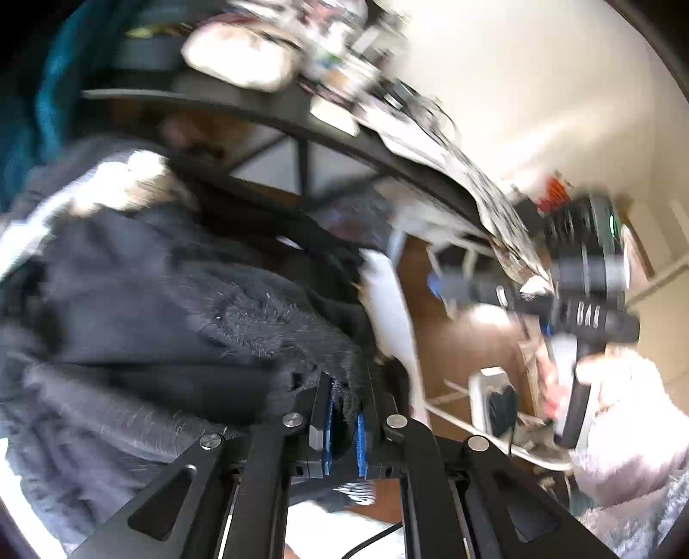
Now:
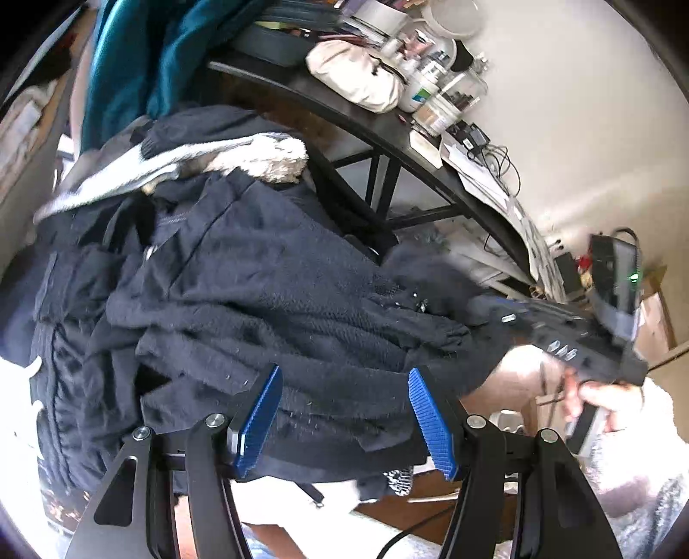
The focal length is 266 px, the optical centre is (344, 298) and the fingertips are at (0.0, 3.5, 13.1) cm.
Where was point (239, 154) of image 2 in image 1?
[92, 190]
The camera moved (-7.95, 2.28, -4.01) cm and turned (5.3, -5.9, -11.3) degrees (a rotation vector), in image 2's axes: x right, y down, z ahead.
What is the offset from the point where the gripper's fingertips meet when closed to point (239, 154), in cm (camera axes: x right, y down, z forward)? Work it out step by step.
Match in image 1: (92, 190)
Lens distortion: too large to triangulate
Depth by eye ~ 19.9 cm
Right of the camera ~ -9.4 cm
Down from the camera ~ -12.8 cm
From the fingertips = (right, down, depth) - fingertips = (-9.4, -12.8, 19.9) - (0.0, 3.5, 13.1) = (-9.4, -16.3, 6.8) cm
Between the fingers? no
